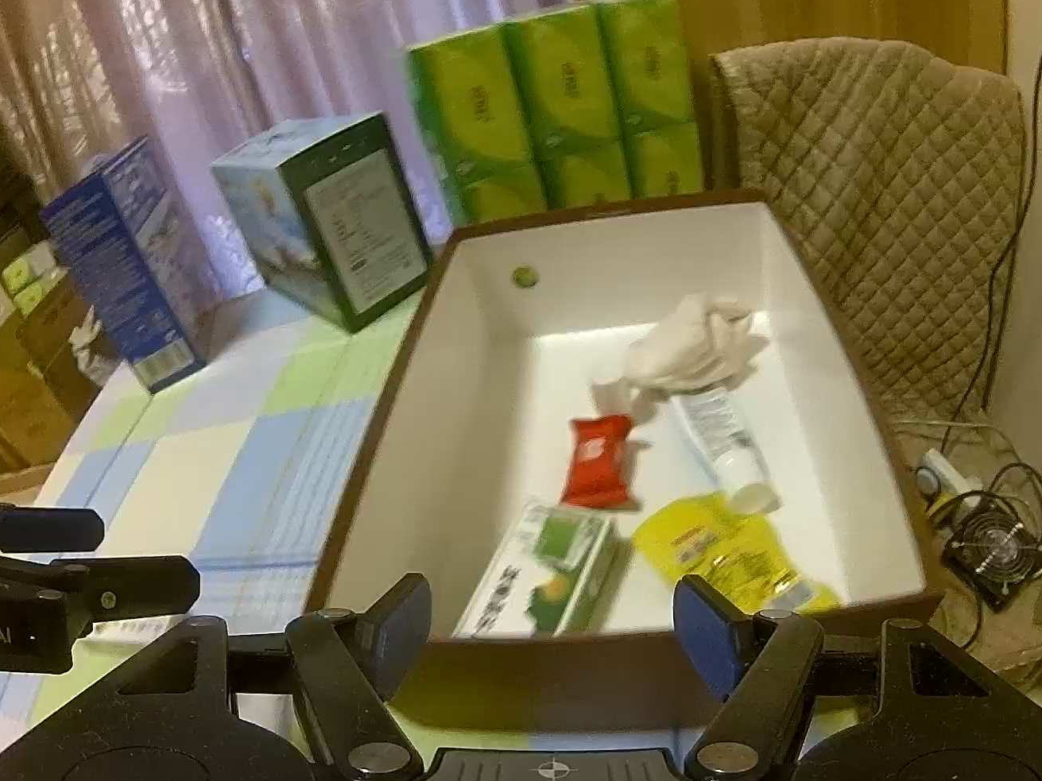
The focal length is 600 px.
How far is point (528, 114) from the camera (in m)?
0.46
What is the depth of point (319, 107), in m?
1.29
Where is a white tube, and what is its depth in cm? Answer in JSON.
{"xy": [710, 423], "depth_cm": 39.2}
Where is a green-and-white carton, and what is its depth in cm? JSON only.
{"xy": [648, 60], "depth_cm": 45.2}
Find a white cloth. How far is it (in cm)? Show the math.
Location: (697, 348)
Opposite edges: (681, 300), (694, 389)
Span in the image = √((694 - 681)² + (389 - 300)²) = 90 px
True span ≈ 6.4 cm
Depth = focal length · true span / span in the image = 600 · 6.4 / 90 = 42.7 cm
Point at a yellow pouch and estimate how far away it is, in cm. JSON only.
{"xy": [693, 534], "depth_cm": 32.3}
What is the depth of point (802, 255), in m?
0.34
